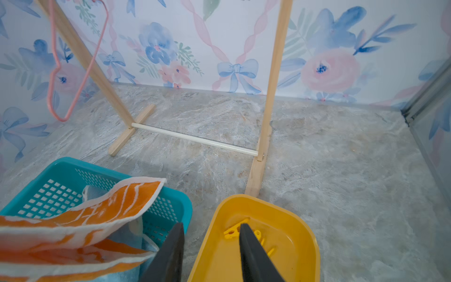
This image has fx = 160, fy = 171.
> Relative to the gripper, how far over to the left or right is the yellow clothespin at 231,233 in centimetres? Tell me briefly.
Looks like 3cm to the right.
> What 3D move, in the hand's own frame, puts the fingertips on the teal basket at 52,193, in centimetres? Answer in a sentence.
Move 37cm to the left, 17cm down and 20cm forward.
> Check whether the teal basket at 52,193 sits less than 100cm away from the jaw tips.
Yep
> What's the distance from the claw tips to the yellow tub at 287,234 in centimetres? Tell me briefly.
Around 27cm to the yellow tub.
